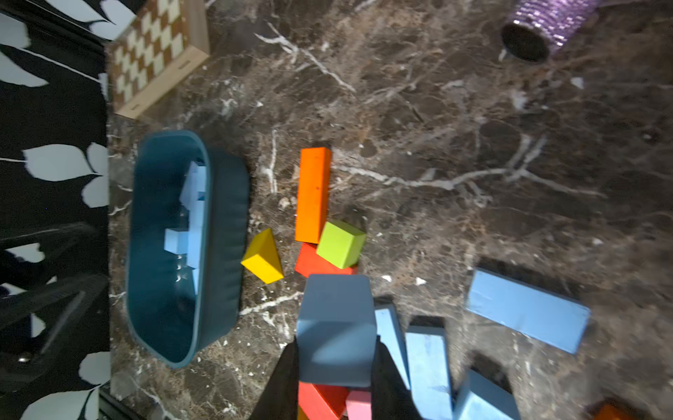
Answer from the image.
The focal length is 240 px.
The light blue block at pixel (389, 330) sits 7.7 inches from the camera.
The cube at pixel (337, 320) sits 3.5 inches from the camera.
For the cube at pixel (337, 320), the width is 1.2 inches.
